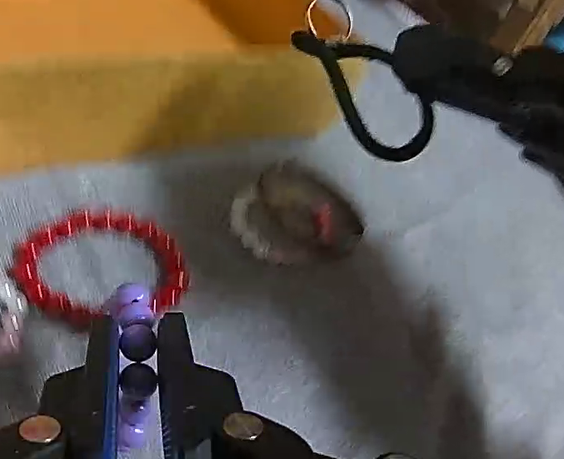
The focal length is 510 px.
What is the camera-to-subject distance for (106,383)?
0.282ft

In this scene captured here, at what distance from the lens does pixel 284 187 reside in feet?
0.914

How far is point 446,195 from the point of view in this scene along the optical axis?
1.165ft

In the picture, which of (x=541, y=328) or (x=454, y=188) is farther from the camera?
(x=454, y=188)

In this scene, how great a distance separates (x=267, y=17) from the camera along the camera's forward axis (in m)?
0.337

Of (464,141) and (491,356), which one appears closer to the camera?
(491,356)

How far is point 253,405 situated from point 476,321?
15.9 centimetres

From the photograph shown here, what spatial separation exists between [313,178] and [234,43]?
0.127 m

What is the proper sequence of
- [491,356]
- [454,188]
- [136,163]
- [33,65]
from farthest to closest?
[454,188] → [491,356] → [136,163] → [33,65]

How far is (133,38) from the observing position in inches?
12.12

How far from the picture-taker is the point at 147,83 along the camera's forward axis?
20.6cm

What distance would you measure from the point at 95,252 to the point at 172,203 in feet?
0.159

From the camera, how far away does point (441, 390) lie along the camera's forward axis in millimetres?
244

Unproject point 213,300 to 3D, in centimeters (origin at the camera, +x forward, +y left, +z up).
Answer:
(21.5, 2.8, -3.0)

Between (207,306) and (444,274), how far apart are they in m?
0.157

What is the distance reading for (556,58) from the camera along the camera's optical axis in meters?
0.135

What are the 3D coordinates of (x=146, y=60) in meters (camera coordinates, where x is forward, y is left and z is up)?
(0.196, 0.053, 0.069)

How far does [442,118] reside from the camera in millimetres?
436

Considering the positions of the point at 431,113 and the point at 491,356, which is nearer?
the point at 431,113

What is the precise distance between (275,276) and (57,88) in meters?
0.128

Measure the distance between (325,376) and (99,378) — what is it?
14.6 centimetres

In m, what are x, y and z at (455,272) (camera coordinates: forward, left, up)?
(0.307, -0.110, -0.027)

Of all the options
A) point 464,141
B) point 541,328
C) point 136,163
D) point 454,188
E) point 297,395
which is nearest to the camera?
point 297,395
